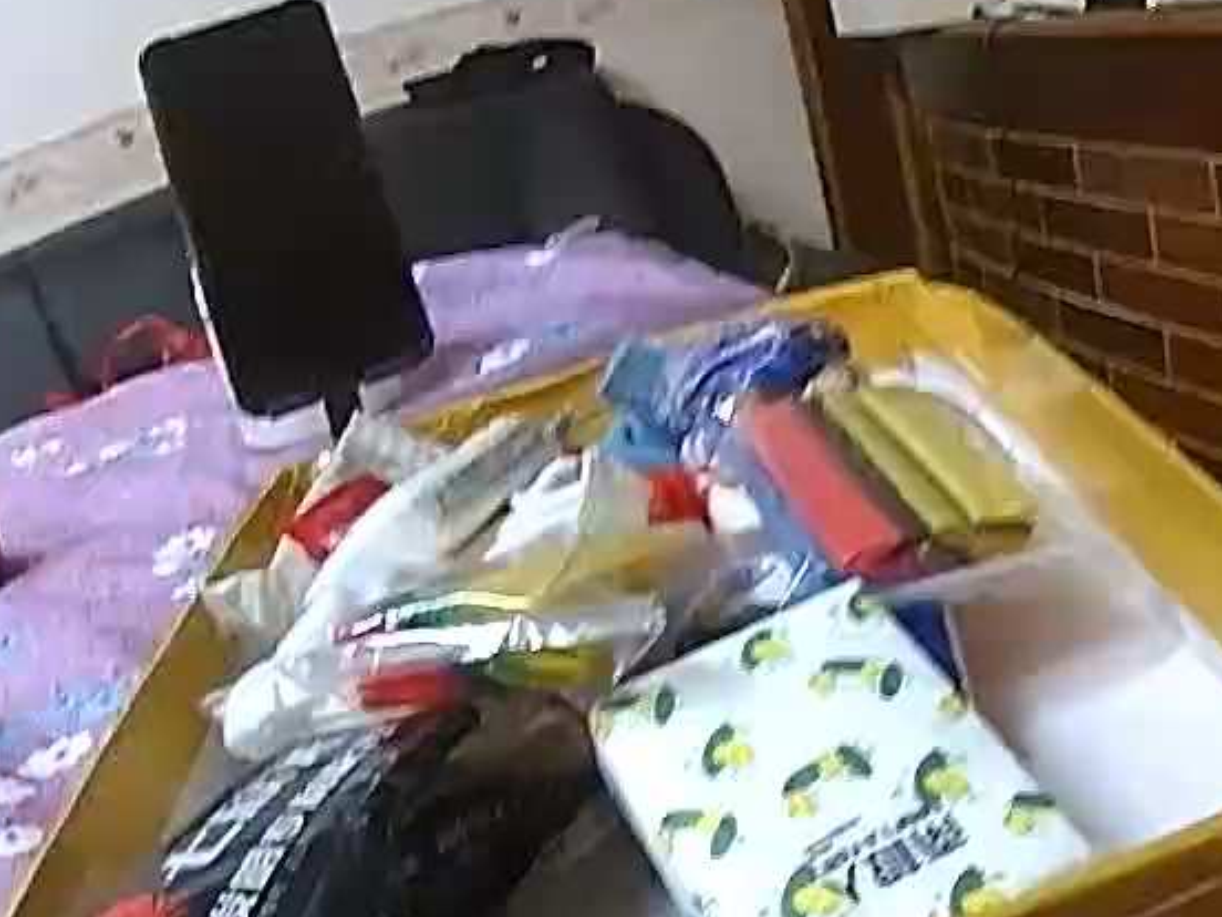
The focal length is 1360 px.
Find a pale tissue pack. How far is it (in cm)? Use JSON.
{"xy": [820, 800], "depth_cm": 19.9}
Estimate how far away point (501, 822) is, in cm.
23.1
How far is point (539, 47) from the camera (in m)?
1.771
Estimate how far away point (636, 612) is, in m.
0.234
